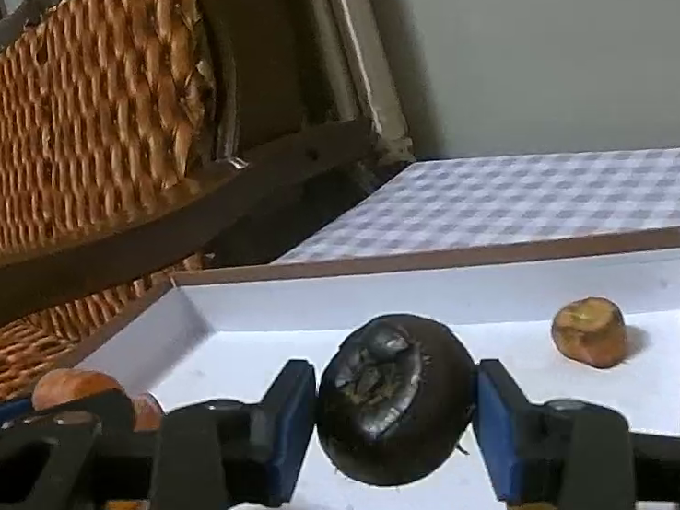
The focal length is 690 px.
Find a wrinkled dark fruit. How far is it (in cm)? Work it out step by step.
Location: (398, 392)
Edges: (380, 485), (411, 315)
Span in pixels = √((411 − 380)² + (485 − 315)²) = 173 px
Physical span ≈ 3.5 cm
Depth = focal length × physical span / span in pixels = 690 × 3.5 / 173 = 14.0 cm
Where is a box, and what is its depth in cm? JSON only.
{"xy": [218, 334], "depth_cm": 44.5}
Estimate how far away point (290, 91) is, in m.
0.723
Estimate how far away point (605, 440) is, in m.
0.086
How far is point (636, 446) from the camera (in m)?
0.091
